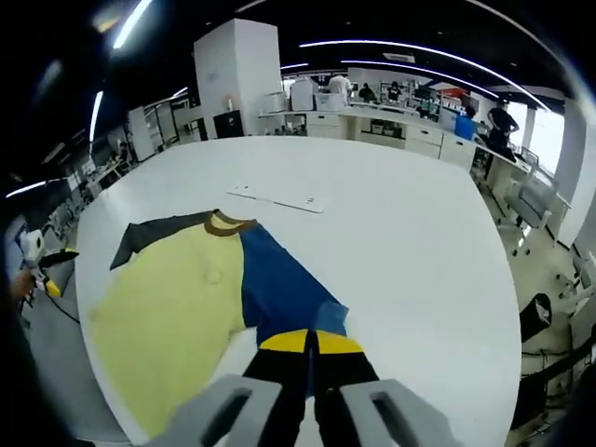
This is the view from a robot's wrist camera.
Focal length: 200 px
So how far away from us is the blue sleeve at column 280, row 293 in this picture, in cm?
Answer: 26.2 cm
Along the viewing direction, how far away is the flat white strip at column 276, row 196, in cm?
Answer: 46.9 cm
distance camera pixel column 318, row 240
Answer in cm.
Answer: 34.7 cm
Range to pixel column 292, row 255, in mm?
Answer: 323 mm
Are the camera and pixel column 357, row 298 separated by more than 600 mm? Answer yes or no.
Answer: No
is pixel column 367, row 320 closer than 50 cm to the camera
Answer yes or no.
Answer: Yes
